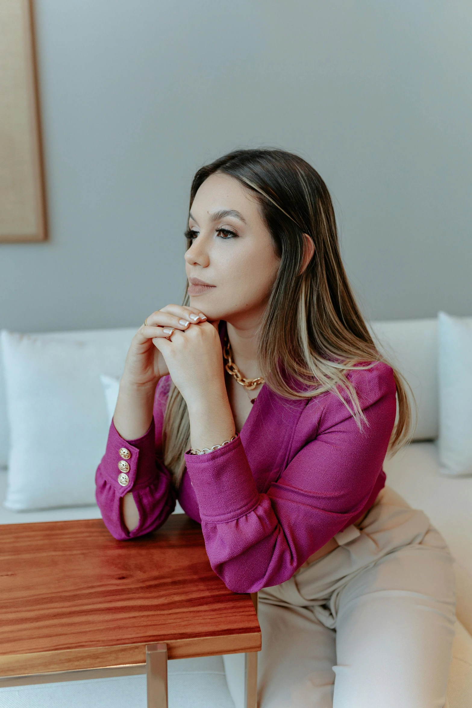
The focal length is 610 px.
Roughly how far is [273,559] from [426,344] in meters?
1.37

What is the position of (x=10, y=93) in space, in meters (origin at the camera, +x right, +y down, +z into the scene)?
(-0.69, -0.79, 1.86)

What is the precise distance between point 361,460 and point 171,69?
1.47 metres

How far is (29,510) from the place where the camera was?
1820mm

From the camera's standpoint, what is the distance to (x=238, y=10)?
1972 millimetres

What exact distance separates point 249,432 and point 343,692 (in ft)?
1.61

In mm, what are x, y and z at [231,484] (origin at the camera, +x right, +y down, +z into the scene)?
(-7, 214, 1000)

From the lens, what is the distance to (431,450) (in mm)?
2234

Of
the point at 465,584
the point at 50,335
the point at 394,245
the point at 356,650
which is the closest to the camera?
the point at 356,650

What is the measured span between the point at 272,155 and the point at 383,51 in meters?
1.19

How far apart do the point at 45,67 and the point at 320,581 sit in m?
1.67

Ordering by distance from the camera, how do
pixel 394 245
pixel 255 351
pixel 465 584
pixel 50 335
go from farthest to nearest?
pixel 394 245, pixel 50 335, pixel 465 584, pixel 255 351

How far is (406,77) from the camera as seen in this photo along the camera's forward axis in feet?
7.04

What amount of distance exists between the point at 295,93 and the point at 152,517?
1.52 m

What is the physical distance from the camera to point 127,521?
3.85ft

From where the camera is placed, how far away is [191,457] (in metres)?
1.02

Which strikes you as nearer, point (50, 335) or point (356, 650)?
point (356, 650)

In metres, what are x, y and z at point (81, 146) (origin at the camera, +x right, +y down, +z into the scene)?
(-0.50, -0.67, 1.96)

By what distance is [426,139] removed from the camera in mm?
2207

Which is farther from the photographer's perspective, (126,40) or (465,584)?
(126,40)

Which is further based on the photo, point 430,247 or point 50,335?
point 430,247

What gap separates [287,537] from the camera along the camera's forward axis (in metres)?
1.04

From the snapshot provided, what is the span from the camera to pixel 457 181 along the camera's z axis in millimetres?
2266
